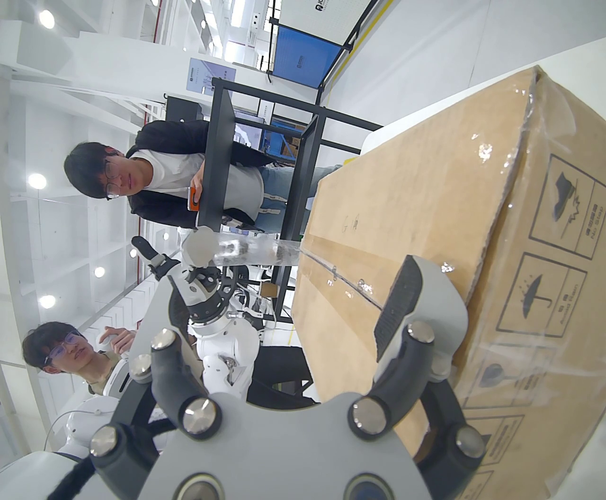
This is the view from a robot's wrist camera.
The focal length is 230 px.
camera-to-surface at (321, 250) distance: 27.4 cm.
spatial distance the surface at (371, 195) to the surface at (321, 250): 11.2 cm.
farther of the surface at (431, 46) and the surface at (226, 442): The surface at (431, 46).
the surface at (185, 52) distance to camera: 285.4 cm.
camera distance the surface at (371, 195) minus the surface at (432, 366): 10.1 cm.
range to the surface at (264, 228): 119.5 cm.
